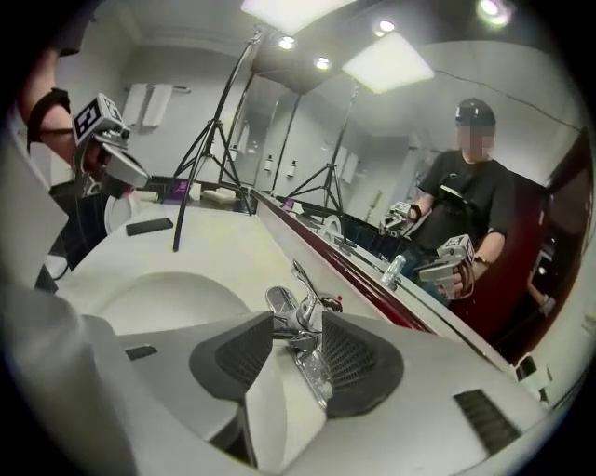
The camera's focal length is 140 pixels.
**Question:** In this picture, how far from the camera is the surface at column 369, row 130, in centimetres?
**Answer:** I'd estimate 147.4 cm.

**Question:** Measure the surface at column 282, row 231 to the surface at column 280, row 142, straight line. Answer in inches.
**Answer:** Best guess: 44.8 in.

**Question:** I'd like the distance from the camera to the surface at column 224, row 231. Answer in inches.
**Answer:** Around 20.6 in.

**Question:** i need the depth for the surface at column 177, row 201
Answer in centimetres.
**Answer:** Around 67.7 cm.

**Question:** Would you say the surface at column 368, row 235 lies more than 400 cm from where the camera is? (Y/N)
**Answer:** N.

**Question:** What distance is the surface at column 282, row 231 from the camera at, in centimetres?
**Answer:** Close to 51.1 cm.

